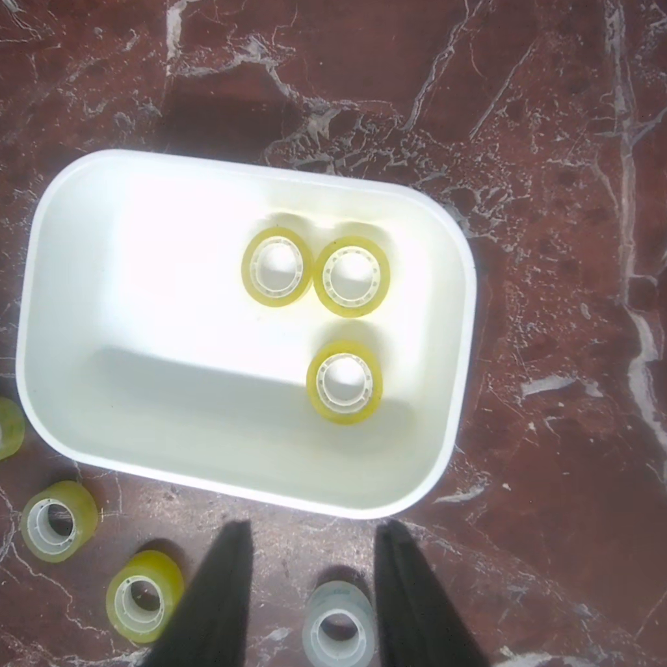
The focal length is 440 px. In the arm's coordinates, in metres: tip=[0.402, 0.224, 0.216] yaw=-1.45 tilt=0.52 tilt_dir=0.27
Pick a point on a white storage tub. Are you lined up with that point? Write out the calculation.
White storage tub: pixel (162, 368)
Spot straight below the gripper: (338, 391)
Offset right in the picture ≈ -0.122 m
Offset up in the picture ≈ 0.012 m
Picture right, in the arm's axes = (cos(yaw), sin(yaw)) = (cos(-1.45), sin(-1.45)) = (0.121, -0.993)
Picture up, in the arm's axes = (-sin(yaw), cos(yaw)) = (0.993, 0.121)
Move = offset right × picture right + offset up × picture up = -0.122 × (0.121, -0.993) + 0.012 × (0.993, 0.121) = (-0.003, 0.123) m
Target = tip + move = (0.402, 0.224) + (-0.003, 0.123) = (0.399, 0.347) m
Length of the move = √((-0.003)² + 0.123²) = 0.123 m
Lined up (within 0.02 m)? 0.123 ≥ 0.02, so no
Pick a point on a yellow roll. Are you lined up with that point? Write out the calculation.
Yellow roll: pixel (141, 623)
Spot straight below the gripper: (338, 391)
Offset right in the picture ≈ -0.133 m
Offset up in the picture ≈ -0.148 m
Picture right, in the arm's axes = (cos(yaw), sin(yaw)) = (cos(-1.45), sin(-1.45)) = (0.121, -0.993)
Picture up, in the arm's axes = (-sin(yaw), cos(yaw)) = (0.993, 0.121)
Move = offset right × picture right + offset up × picture up = -0.133 × (0.121, -0.993) + (-0.148) × (0.993, 0.121) = (-0.163, 0.114) m
Target = tip + move = (0.402, 0.224) + (-0.163, 0.114) = (0.239, 0.338) m
Length of the move = √((-0.163)² + 0.114²) = 0.199 m
Lined up (within 0.02 m)? 0.199 ≥ 0.02, so no
